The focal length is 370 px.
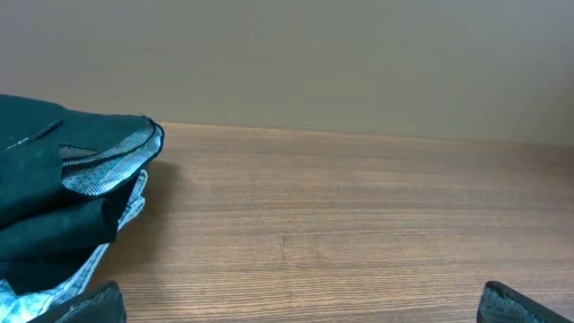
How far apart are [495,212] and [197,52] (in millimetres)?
477

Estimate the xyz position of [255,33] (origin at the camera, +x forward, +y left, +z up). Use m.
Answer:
(0.543, 0.045, 0.187)

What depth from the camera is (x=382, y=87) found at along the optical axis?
0.617 metres

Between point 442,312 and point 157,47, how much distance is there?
0.492 m

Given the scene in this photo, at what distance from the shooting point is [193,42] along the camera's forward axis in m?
0.538

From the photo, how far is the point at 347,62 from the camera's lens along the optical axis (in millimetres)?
585

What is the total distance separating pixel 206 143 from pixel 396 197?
28.3 centimetres

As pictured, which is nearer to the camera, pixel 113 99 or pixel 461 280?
pixel 461 280

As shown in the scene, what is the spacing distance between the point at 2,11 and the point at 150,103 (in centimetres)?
20.6

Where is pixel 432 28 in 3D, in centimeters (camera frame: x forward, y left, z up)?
(57.3, -23.0, 21.0)

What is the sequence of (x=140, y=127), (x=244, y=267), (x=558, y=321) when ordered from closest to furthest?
1. (x=558, y=321)
2. (x=244, y=267)
3. (x=140, y=127)

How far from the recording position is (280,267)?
34.7 cm

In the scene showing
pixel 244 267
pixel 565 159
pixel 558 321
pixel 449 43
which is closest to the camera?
pixel 558 321

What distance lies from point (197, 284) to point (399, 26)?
473 millimetres

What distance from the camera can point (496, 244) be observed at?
16.41 inches

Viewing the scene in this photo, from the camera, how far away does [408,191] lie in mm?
500

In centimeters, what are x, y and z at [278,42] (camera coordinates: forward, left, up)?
(55.4, 1.2, 17.8)

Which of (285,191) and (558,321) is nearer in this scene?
(558,321)

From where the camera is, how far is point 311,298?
317 millimetres

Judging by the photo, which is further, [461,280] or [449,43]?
[449,43]

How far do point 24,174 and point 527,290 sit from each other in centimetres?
44.9

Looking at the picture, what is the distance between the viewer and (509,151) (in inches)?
26.77

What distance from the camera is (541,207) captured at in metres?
0.508
